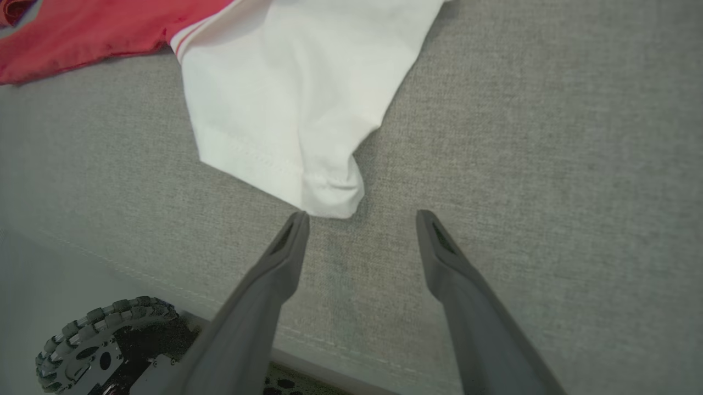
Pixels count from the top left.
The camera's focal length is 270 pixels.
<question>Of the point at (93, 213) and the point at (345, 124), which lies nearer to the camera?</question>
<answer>the point at (345, 124)</answer>
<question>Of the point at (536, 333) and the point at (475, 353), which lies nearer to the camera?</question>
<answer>the point at (475, 353)</answer>
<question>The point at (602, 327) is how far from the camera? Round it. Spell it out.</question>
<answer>nine centimetres</answer>
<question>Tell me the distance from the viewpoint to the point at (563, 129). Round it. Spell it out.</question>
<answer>ten centimetres</answer>
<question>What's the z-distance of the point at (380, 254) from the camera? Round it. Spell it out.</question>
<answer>eleven centimetres</answer>
